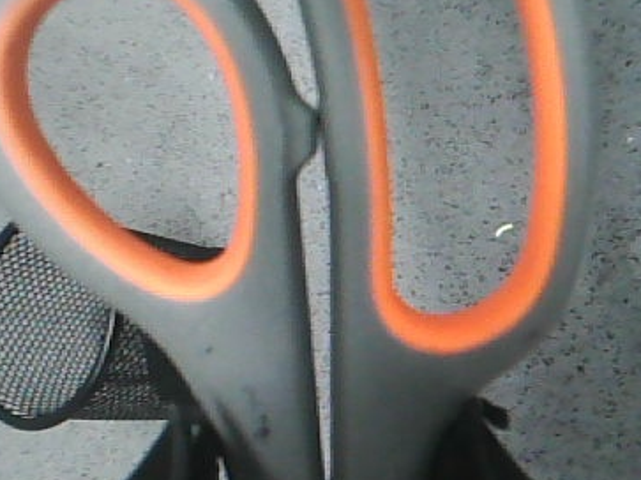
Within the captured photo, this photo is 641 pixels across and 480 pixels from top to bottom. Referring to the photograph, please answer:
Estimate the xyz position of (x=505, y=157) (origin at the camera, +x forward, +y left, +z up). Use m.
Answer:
(0.341, -0.073, 0.032)

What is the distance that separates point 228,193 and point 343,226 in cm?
32.3

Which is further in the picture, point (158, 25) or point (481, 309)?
point (158, 25)

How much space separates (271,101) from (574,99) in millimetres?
38

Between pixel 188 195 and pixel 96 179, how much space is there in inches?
2.94

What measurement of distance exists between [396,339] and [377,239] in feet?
0.043

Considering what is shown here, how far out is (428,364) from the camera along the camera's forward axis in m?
0.111

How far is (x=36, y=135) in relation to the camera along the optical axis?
112 mm

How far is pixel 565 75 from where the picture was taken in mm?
108

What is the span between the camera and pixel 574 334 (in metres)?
0.311

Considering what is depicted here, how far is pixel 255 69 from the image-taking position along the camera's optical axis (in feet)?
0.340

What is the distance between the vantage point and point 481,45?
35.9 centimetres

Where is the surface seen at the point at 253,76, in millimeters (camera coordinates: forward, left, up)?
(104, 8, 20)

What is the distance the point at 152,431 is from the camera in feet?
1.395

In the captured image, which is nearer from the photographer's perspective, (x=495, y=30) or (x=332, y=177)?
(x=332, y=177)

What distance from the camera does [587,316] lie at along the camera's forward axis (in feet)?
1.016

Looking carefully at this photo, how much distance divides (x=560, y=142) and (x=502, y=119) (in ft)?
0.794

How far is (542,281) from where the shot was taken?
4.41 inches

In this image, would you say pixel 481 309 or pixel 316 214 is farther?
pixel 316 214

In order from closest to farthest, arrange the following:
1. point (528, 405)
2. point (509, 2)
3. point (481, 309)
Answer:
point (481, 309), point (528, 405), point (509, 2)

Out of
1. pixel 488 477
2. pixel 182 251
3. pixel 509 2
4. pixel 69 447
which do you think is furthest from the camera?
pixel 69 447

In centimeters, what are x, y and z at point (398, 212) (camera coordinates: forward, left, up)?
(36.6, -3.3, 1.2)

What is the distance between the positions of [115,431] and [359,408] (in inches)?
13.87
